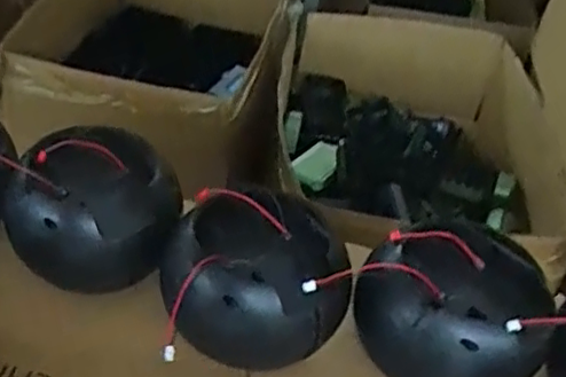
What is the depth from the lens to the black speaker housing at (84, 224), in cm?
56.7
